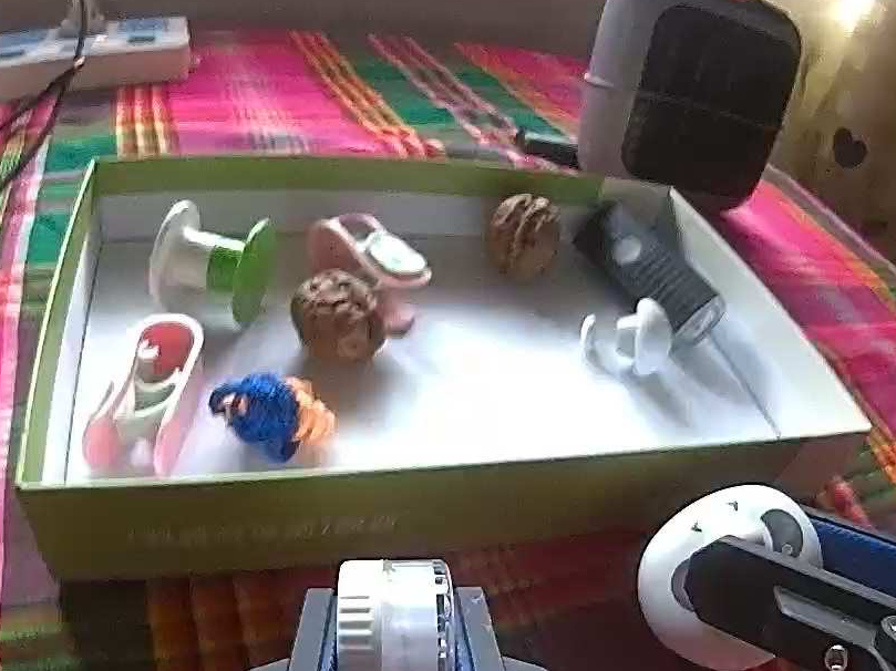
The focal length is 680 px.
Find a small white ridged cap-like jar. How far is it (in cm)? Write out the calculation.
Pixel: (395, 639)
Edge pixels: (336, 638), (456, 638)
Span in pixels = 456 - 336 = 120 px
Real span ~ 1.9 cm
Depth = focal length * real span / span in pixels = 680 * 1.9 / 120 = 10.8 cm
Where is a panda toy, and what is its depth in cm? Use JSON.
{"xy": [677, 566], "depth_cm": 13.7}
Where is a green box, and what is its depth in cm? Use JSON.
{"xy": [392, 497], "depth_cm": 14.5}
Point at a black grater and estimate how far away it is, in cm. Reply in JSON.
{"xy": [651, 271], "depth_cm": 24.4}
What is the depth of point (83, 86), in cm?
33.8
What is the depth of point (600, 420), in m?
0.214
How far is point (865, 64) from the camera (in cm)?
56.6
